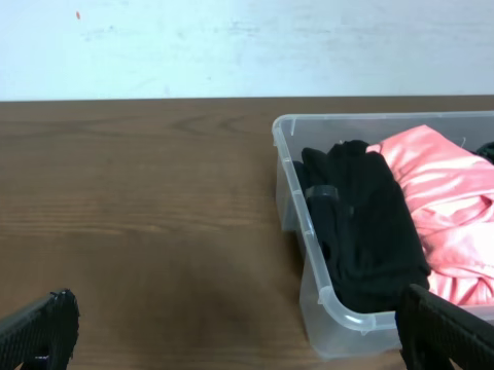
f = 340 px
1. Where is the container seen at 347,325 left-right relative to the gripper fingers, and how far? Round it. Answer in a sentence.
Measured sideways from the fingers, the position of the container seen at 347,325 is 9 centimeters to the right.
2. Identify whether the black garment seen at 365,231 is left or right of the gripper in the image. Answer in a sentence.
To center on the black garment seen at 365,231, the arm must translate right.
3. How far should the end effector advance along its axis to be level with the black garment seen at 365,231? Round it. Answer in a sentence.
The approach-axis offset between the TCP and the black garment seen at 365,231 is 21 centimeters.
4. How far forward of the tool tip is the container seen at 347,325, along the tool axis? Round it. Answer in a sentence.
The approach depth from the fingertips to the container seen at 347,325 is about 11 centimeters.
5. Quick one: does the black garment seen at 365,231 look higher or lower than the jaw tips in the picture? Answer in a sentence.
The black garment seen at 365,231 is higher in the picture.
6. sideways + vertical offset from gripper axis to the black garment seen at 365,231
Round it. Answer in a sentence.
In the gripper frame, pointing the fingers straight at the black garment seen at 365,231 calls for a shift of 14 centimeters to the right and 12 centimeters down.
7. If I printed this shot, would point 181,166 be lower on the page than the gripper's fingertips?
No.
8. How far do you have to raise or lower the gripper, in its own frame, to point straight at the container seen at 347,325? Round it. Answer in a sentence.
The gripper's vertical error to the container seen at 347,325, expressed in its own frame, is 13 centimeters down.
